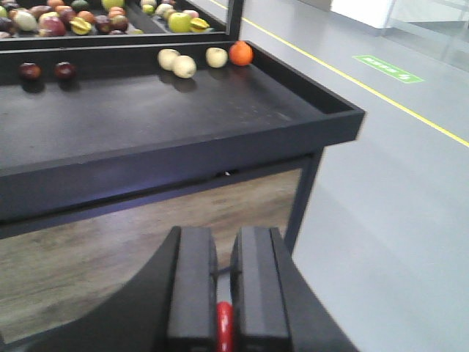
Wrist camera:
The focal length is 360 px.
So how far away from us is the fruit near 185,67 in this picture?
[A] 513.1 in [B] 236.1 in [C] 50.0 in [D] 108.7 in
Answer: [C] 50.0 in
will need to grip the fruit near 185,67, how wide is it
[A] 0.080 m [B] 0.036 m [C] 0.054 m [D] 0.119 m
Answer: [A] 0.080 m
